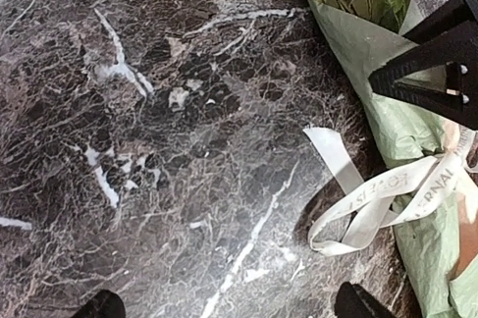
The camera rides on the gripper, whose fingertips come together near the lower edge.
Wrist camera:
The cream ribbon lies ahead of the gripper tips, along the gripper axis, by 111 millimeters.
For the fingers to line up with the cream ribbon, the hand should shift 143 millimeters right.
